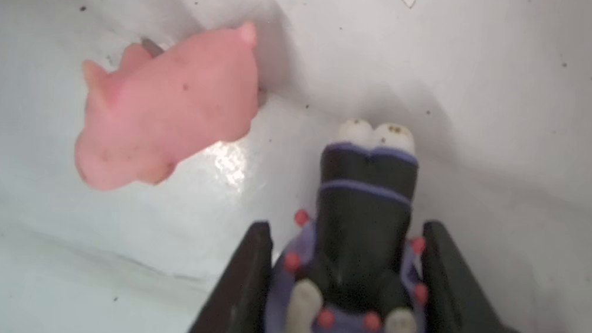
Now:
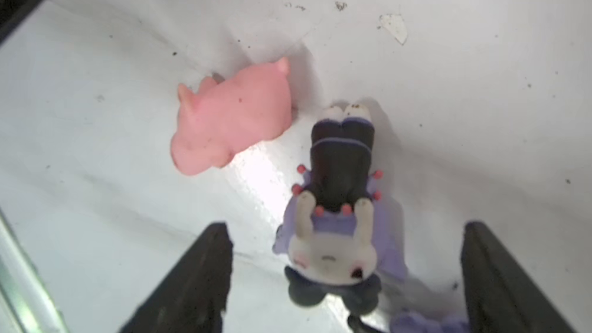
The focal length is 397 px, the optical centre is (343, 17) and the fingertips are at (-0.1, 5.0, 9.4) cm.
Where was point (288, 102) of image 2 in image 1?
[255, 84]
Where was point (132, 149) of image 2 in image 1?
[20, 141]
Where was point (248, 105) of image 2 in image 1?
[197, 95]
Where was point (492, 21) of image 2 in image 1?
out of view
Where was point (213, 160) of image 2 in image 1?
[143, 174]
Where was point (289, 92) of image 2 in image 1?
[256, 71]
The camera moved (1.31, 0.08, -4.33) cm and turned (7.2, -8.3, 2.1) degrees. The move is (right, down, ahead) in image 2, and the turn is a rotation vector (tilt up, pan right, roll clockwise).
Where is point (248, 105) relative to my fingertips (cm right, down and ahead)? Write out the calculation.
Same point in image 1: (197, 95)
Lens distortion: small
Without the rotation = (197, 95) rotated by (-7.2, 8.3, -2.1) degrees = (260, 148)
Parallax in y = 148 - 105 = 43 px
Pixels from centre = 148 - 17 = 131 px
Depth = (focal length * move down - pixels from centre * move ahead) / parallax = (397 * 0.08 - 131 * (-4.33)) / 43 = (31.76 - (-567.23)) / 43 = 598.99 / 43 = 13.9 cm
Right of the camera ~ -3.3 cm
Down from the camera ~ 2.9 cm
Offset = (right, down, depth) - fingertips = (-3.3, 2.9, 13.9) - (-0.1, 5.0, 9.4) = (-3.2, -2.1, 4.5) cm
If I closed now, would that point be between the fingertips? no
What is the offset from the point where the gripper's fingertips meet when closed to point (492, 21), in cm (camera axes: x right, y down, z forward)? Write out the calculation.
Same point in image 1: out of view, so can't triangulate
Estimated depth ~ 15.1 cm
Right of the camera = (x - centre x) * depth / focal length = (492 - 343) * 15.1 / 397 = 5.7 cm
Down from the camera = (y - centre y) * depth / focal length = (21 - 17) * 15.1 / 397 = 0.2 cm
Offset = (right, down, depth) - fingertips = (5.7, 0.2, 15.1) - (-0.1, 5.0, 9.4) = (5.8, -4.8, 5.7) cm
If I closed now, would that point be between the fingertips? no
